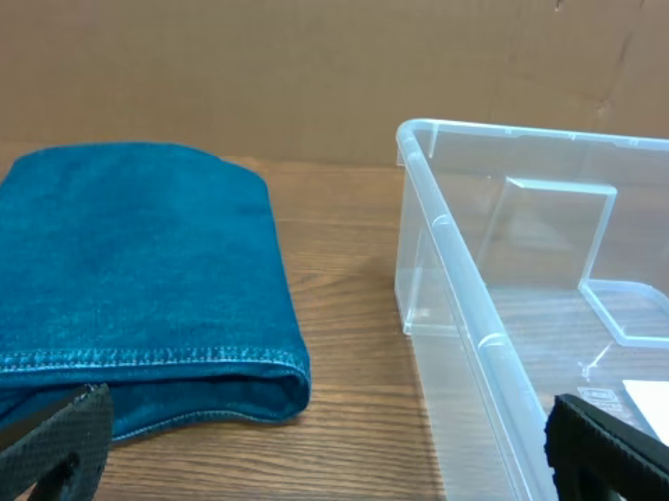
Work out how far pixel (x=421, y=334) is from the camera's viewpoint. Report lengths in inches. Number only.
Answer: 12.1
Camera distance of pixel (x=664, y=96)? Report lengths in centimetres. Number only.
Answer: 59.5
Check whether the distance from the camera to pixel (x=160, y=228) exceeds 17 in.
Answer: no
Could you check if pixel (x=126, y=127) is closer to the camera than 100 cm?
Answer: yes
